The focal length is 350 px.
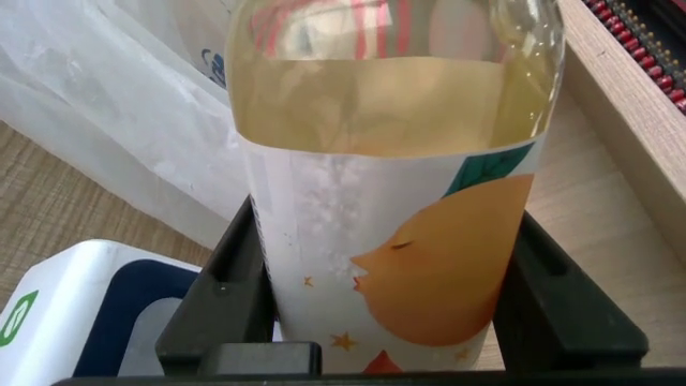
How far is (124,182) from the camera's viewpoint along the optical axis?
170 mm

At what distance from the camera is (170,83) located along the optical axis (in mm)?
140

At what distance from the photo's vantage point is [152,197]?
176 mm

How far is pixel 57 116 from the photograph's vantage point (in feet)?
0.49
